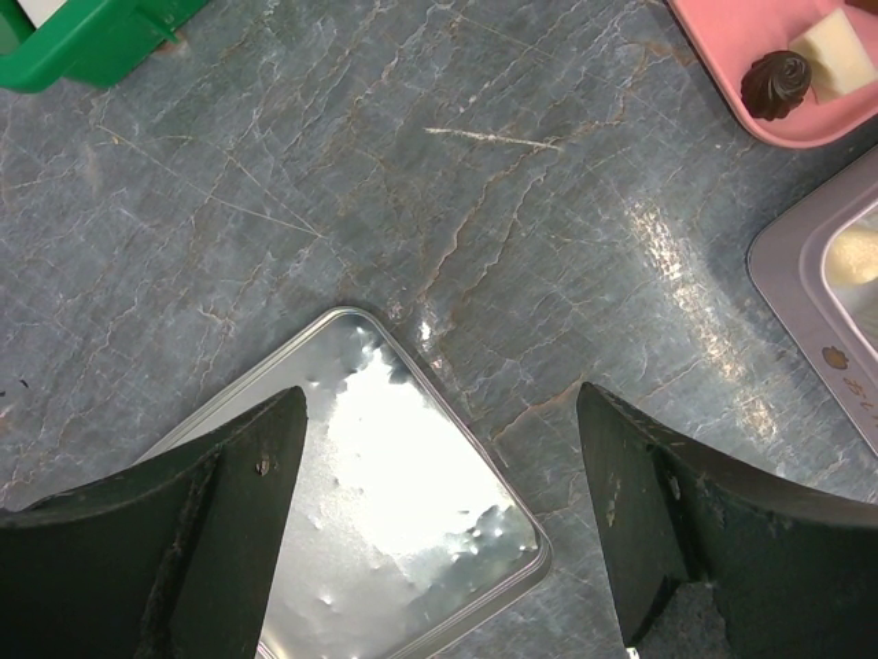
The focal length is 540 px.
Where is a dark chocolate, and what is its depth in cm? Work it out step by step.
Position in the image: (775, 83)
Endpoints: (757, 62), (795, 107)
Apparent size = √((795 − 757)² + (107 − 62)²) = 59 px
Real size ≈ 2.7 cm
Distance = focal length × real size / apparent size = 540 × 2.7 / 59 = 24.7 cm
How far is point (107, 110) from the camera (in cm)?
27.2
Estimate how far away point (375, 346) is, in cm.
28.3
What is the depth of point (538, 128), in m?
0.263
